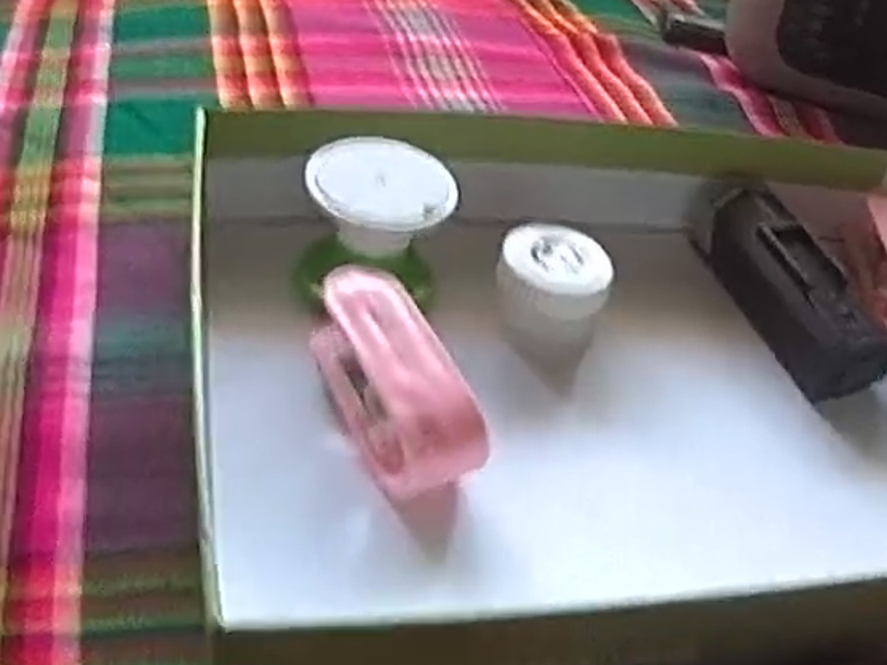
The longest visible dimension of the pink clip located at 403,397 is 50 mm.
